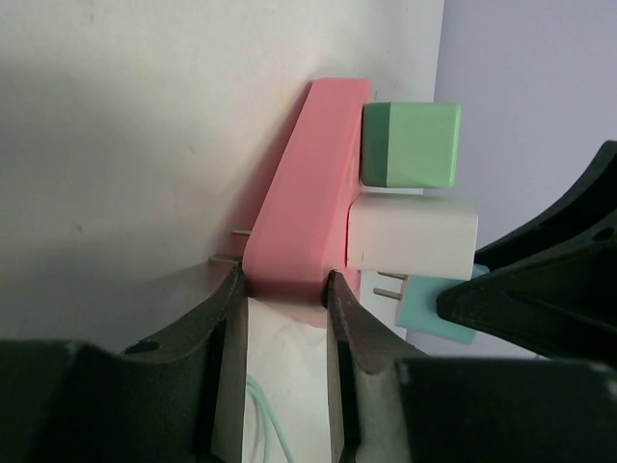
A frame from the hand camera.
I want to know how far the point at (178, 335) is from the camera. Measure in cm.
8.1 cm.
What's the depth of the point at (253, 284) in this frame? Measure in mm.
It's roughly 141 mm from the lens.
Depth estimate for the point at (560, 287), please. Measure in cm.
17.5 cm or so.
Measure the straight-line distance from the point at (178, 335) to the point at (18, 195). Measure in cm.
It's about 5.2 cm.
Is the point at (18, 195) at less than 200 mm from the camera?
yep
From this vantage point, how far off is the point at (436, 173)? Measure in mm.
That's 183 mm.
